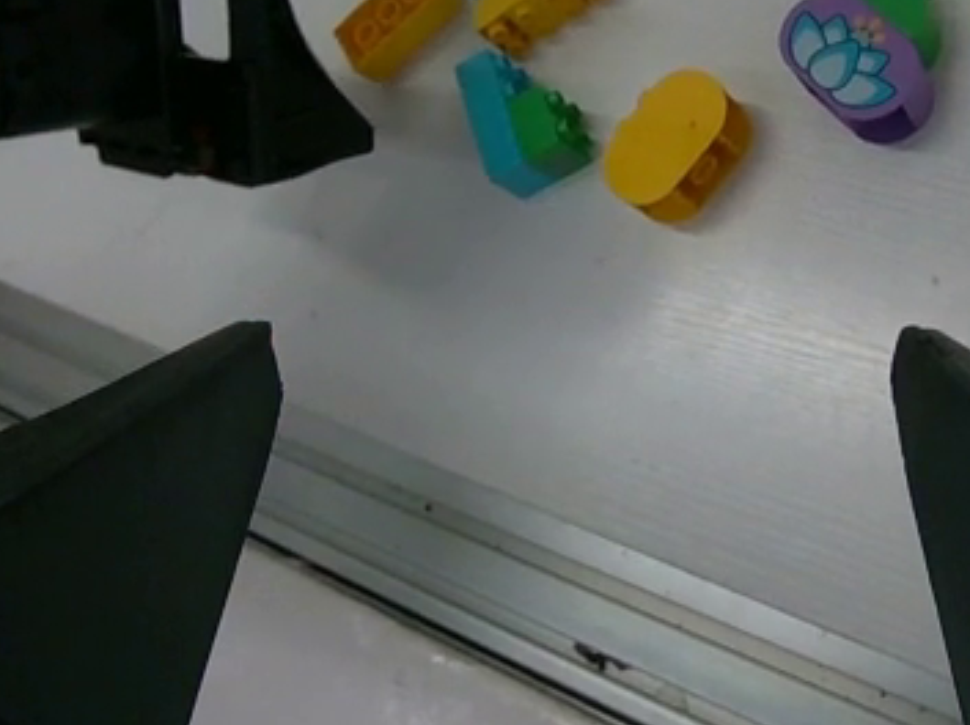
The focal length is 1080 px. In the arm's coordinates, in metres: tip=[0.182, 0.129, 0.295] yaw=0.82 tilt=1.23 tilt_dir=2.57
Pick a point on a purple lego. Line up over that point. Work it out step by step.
Purple lego: at (858, 67)
Where the gripper would land: (960, 483)
Error right in the image: about -0.019 m
Error up in the image: about 0.153 m
Image right, in the arm's axes = (cos(yaw), sin(yaw)) = (cos(0.82), sin(0.82)) = (0.682, 0.731)
Image up, in the arm's axes = (-sin(yaw), cos(yaw)) = (-0.731, 0.682)
Move = error right * image right + error up * image up = -0.019 * (0.682, 0.731) + 0.153 * (-0.731, 0.682) = (-0.125, 0.090) m
New position = tip + move = (0.182, 0.129) + (-0.125, 0.090) = (0.057, 0.219) m
Distance to move = sqrt((-0.125)^2 + 0.090^2) = 0.154 m
Lined up to begin with (within 0.02 m)? 0.154 >= 0.02, so no
